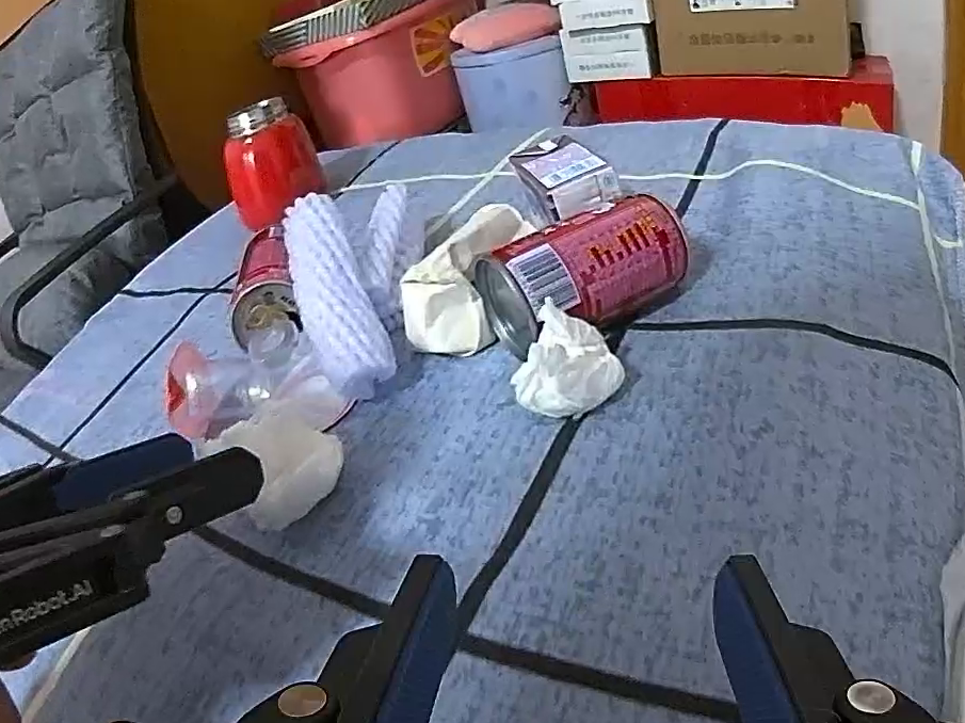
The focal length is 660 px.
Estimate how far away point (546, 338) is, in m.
0.25
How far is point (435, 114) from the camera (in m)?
0.90
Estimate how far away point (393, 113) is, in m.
0.85
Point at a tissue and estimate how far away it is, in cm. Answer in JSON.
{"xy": [569, 369], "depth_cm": 24.3}
